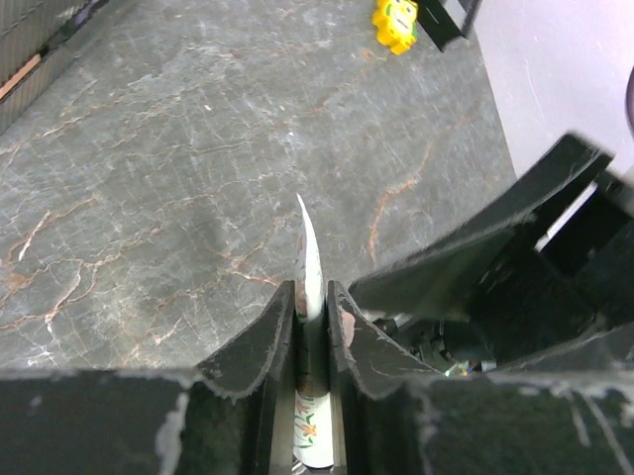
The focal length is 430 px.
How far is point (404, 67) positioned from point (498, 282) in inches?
14.86

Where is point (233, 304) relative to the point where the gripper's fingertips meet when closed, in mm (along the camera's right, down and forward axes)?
(-63, 33, 181)

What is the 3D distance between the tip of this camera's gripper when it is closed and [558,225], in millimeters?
127

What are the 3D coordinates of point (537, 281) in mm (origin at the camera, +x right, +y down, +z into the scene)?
(98, 20, 190)

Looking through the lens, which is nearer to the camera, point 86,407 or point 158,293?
point 86,407

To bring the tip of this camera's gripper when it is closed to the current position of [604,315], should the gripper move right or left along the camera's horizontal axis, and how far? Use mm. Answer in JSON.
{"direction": "right", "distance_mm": 114}

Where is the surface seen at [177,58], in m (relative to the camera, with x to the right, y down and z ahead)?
(-0.107, -0.138, 0.329)

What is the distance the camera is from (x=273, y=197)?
0.367 meters

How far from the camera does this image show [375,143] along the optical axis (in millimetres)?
456

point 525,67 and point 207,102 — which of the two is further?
point 525,67

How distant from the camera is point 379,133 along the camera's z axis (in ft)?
1.517

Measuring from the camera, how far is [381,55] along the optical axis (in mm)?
482

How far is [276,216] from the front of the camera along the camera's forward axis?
0.366 m

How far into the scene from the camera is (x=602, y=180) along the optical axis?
17.8cm

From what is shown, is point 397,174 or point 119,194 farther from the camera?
point 397,174

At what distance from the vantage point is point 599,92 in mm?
564

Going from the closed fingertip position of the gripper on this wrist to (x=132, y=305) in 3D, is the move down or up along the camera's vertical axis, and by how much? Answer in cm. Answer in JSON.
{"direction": "down", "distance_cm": 2.6}

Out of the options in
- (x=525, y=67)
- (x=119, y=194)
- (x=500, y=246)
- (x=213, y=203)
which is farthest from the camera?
(x=525, y=67)

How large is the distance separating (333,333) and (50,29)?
21.2 cm

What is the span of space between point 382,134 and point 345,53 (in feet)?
0.301

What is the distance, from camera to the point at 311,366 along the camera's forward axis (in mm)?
118

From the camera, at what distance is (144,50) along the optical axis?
314 millimetres

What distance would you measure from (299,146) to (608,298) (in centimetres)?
28.2

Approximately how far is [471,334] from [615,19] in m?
0.445

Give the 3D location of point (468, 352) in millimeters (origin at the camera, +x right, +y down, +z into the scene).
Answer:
(155, 119, 439)

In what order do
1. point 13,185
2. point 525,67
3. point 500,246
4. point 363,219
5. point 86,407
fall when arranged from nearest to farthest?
point 86,407 → point 500,246 → point 13,185 → point 363,219 → point 525,67

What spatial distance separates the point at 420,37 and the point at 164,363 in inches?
18.81
